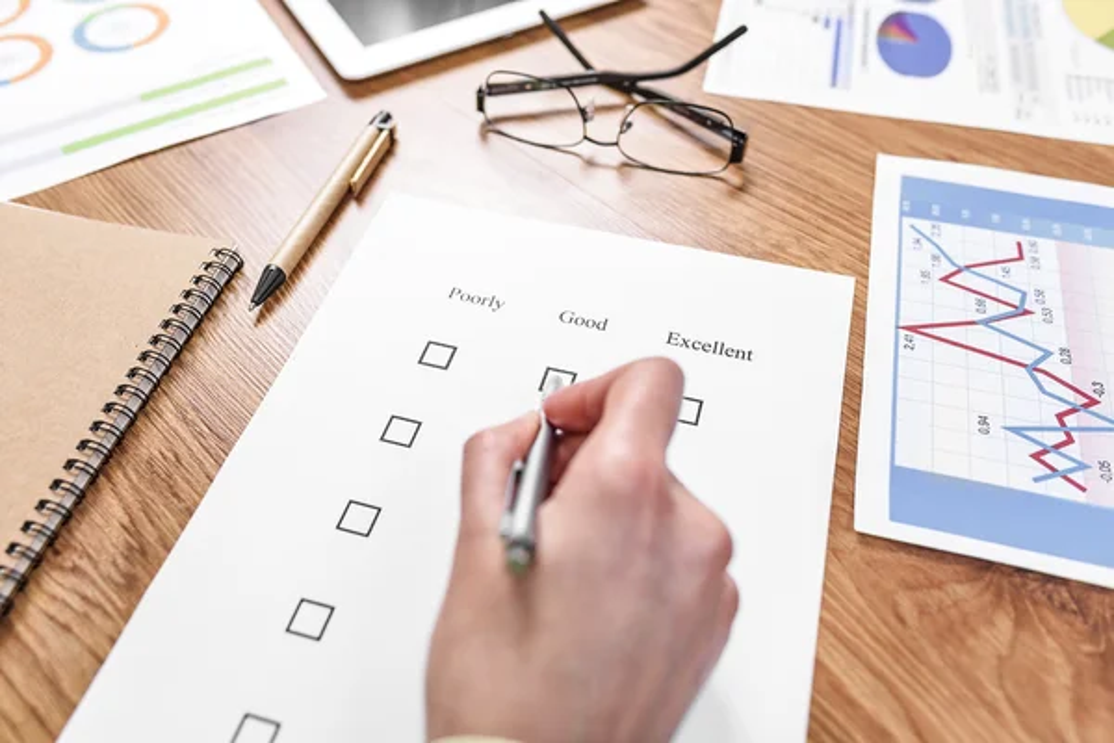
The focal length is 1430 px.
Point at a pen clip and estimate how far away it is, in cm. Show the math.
Pixel: (511, 498)
Edges: (504, 539), (518, 461)
Span in pixels = √((518 - 504)² + (539 - 461)²) = 79 px
Physical span ≈ 2.8 cm
Distance from the camera = focal length × physical span / span in pixels = 1430 × 2.8 / 79 = 50.7 cm
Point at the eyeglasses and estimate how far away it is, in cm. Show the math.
Pixel: (639, 121)
Edges: (476, 91), (747, 138)
Span in pixels = √((747 - 476)² + (138 - 91)²) = 275 px
Physical span ≈ 13.7 cm
Distance from the camera = focal length × physical span / span in pixels = 1430 × 13.7 / 275 = 71.2 cm
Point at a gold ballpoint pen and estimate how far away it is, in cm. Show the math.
Pixel: (327, 203)
Edges: (247, 309), (392, 117)
Span in pixels = √((392 - 247)² + (309 - 117)²) = 241 px
Physical span ≈ 11.2 cm
Distance from the camera = focal length × physical span / span in pixels = 1430 × 11.2 / 241 = 66.5 cm
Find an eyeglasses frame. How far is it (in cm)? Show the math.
Pixel: (624, 88)
Edges: (489, 77), (745, 132)
Span in pixels = √((745 - 489)² + (132 - 77)²) = 262 px
Physical span ≈ 13.2 cm
Distance from the camera = focal length × physical span / span in pixels = 1430 × 13.2 / 262 = 72.0 cm
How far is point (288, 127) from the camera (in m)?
0.71
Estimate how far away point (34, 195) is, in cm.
67.1
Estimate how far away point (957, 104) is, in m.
0.72
